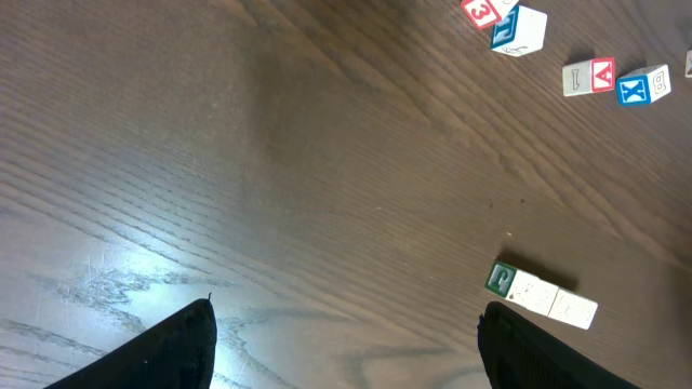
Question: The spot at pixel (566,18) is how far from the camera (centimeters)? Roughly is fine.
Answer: approx. 34 cm

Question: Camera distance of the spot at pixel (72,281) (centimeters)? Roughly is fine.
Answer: approx. 23 cm

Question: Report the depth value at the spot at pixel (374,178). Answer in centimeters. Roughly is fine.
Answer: approx. 29 cm

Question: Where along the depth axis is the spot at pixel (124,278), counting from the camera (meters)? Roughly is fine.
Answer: approx. 0.24 m

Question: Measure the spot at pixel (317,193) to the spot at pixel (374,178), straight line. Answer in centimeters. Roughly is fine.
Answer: approx. 5 cm

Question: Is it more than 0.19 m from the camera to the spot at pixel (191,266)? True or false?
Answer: true

